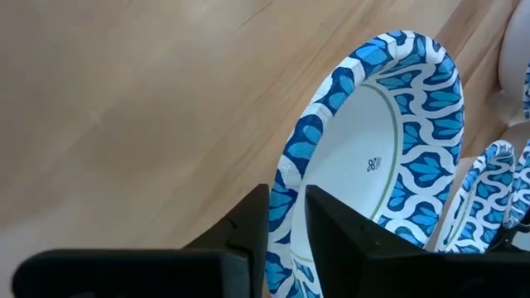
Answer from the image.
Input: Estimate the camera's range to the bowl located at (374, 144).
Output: 0.183m
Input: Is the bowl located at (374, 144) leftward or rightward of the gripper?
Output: right
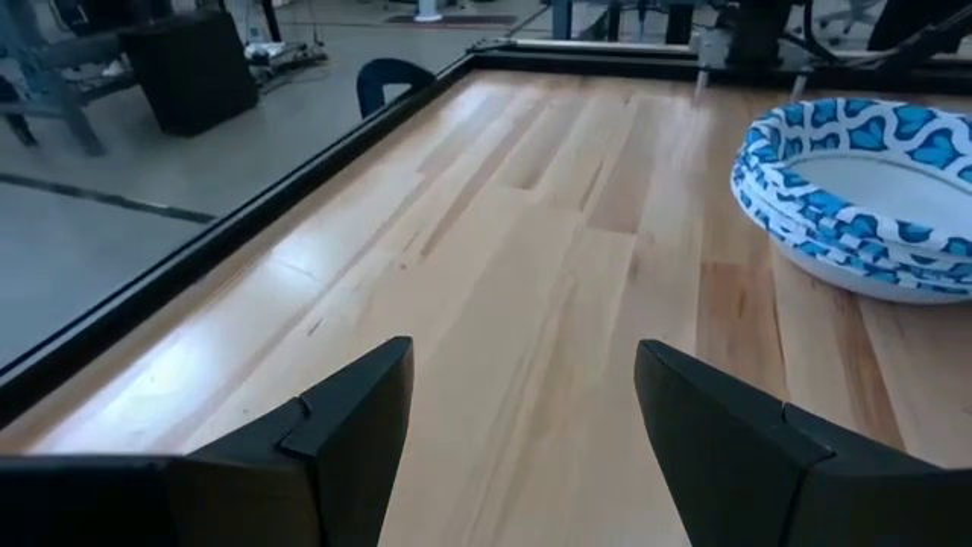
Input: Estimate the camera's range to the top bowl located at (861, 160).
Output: 0.347m
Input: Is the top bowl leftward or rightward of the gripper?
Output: right
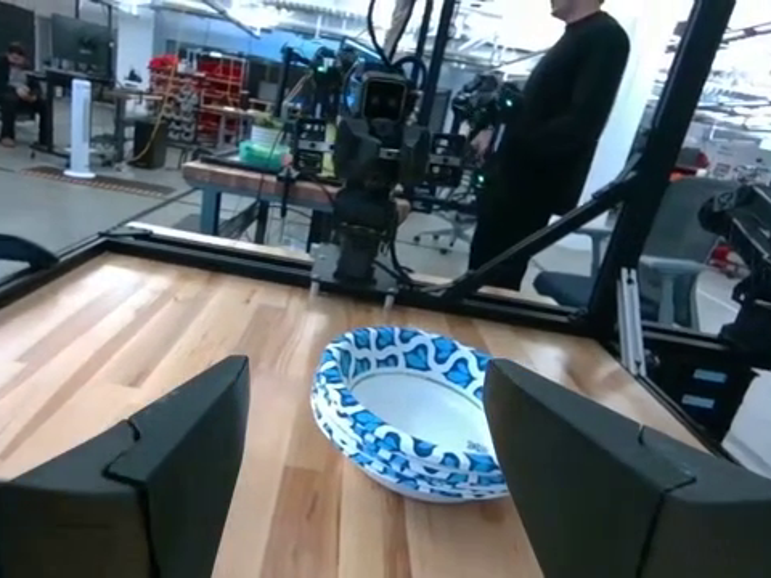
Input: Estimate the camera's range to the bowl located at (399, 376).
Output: 0.461m
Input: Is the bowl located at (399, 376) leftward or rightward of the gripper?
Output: right
